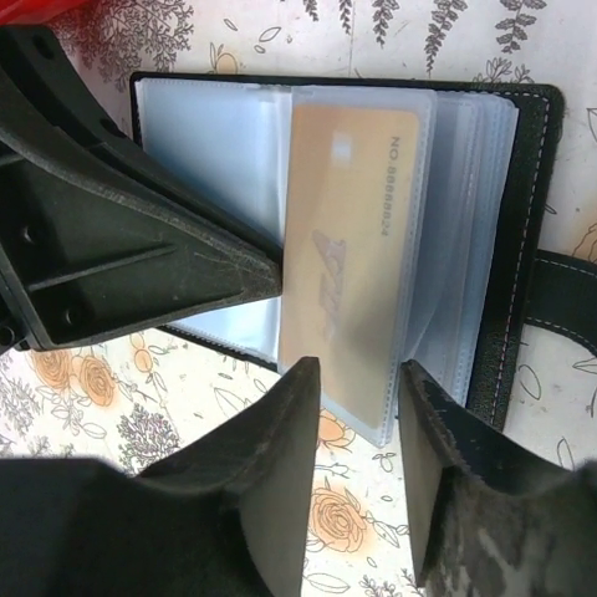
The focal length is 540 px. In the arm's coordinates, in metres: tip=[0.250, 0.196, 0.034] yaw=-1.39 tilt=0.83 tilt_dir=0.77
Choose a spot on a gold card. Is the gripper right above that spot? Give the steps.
Gold card: at (353, 143)
Spot straight below the gripper: (370, 364)
Offset right in the picture ≈ -0.006 m
Offset up in the picture ≈ 0.061 m
Picture right, in the arm's axes = (cos(yaw), sin(yaw)) = (cos(-1.39), sin(-1.39)) = (0.180, -0.984)
Picture up, in the arm's axes = (-sin(yaw), cos(yaw)) = (0.984, 0.180)
Move = offset right × picture right + offset up × picture up = -0.006 × (0.180, -0.984) + 0.061 × (0.984, 0.180) = (0.059, 0.017) m
New position = tip + move = (0.250, 0.196) + (0.059, 0.017) = (0.309, 0.213) m
Distance to move = √(0.059² + 0.017²) = 0.061 m
Lined up (within 0.02 m)? 0.061 ≥ 0.02, so no
